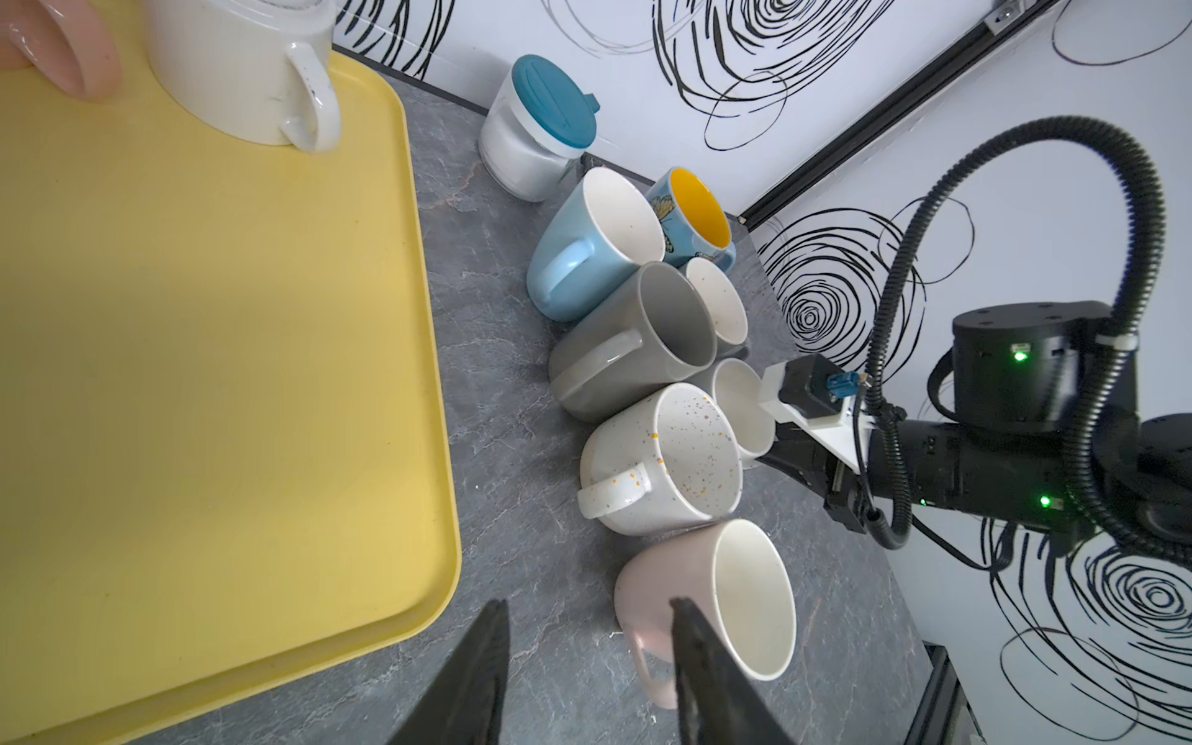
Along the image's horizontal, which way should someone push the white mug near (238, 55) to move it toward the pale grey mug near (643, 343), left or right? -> Right.
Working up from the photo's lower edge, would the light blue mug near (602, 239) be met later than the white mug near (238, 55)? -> No.
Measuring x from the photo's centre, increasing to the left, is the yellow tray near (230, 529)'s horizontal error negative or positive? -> Positive.
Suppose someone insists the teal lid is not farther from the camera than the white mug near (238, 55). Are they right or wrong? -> Wrong.
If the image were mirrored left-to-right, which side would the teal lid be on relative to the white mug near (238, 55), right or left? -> Left.
